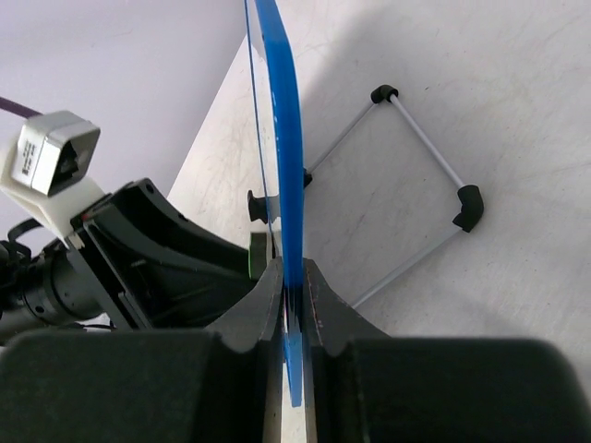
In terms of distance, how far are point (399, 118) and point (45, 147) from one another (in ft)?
0.753

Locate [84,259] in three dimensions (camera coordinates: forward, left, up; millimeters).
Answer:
(213, 126, -20)

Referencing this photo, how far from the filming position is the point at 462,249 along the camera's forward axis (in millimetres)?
193

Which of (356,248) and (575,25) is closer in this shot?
(575,25)

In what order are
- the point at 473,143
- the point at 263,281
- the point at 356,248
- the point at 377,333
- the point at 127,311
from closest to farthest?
the point at 377,333
the point at 263,281
the point at 473,143
the point at 127,311
the point at 356,248

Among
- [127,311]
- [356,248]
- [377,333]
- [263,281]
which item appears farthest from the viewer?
[356,248]

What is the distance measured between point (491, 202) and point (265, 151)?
1.002 feet

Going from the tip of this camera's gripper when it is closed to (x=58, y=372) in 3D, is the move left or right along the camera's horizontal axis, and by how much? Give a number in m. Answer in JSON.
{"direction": "left", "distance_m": 0.019}

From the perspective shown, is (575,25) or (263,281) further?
(575,25)

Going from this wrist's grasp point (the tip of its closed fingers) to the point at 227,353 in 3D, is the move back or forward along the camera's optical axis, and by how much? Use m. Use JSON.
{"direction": "back", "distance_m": 0.110}

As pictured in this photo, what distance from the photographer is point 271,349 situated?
60 mm

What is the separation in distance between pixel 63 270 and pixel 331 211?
0.197 metres

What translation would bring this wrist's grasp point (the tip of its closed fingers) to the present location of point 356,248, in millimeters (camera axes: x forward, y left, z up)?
(108, -44, 2)

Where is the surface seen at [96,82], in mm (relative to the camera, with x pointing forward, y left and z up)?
(704, 395, 284)

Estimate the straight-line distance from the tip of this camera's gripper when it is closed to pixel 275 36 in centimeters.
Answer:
9.0

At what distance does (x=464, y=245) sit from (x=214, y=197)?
407 millimetres

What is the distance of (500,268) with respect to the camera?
174 mm

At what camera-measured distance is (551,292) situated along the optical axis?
0.153 meters

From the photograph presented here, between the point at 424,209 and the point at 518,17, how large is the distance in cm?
12.8

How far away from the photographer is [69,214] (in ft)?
0.714

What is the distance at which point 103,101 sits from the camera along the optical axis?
28.32 inches

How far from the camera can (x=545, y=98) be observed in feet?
0.605

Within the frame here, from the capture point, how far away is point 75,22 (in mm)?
661

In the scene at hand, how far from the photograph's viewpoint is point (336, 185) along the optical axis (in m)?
0.302

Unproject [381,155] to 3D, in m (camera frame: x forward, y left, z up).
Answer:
(0.270, -0.064, 0.053)

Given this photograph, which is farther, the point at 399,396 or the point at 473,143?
the point at 473,143

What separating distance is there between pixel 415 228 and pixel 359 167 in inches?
3.27
